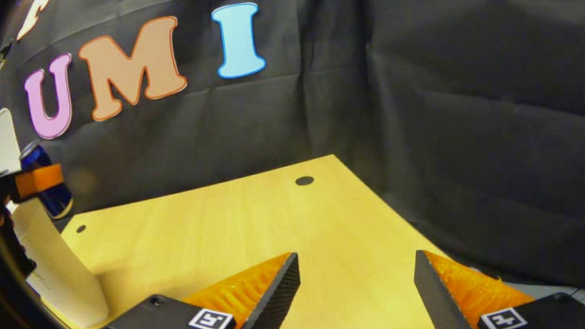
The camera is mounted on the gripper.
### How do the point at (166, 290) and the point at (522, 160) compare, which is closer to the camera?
the point at (166, 290)

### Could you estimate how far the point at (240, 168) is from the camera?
88.9 cm

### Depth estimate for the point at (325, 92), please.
89.8 cm

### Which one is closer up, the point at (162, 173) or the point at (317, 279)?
the point at (317, 279)

